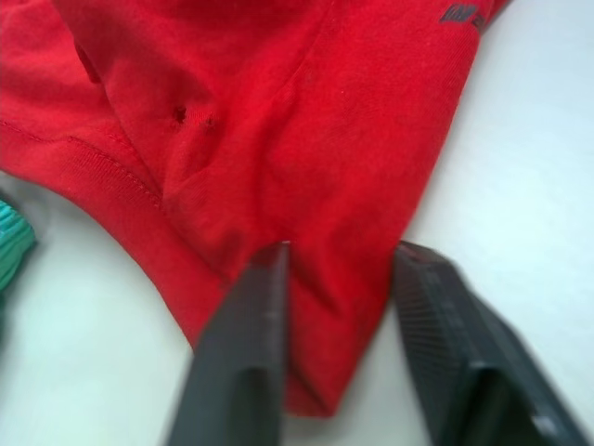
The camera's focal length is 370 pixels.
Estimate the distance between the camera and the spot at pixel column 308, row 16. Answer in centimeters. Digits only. 11.8
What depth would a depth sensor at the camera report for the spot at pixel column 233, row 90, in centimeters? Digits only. 11.4
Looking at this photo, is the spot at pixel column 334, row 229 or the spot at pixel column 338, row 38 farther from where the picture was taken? spot at pixel column 338, row 38
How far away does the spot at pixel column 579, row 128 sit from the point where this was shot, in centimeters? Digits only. 9.7
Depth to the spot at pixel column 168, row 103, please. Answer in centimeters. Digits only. 11.4
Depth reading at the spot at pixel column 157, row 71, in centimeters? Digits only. 11.4
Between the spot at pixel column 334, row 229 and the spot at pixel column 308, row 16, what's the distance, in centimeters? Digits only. 7.4
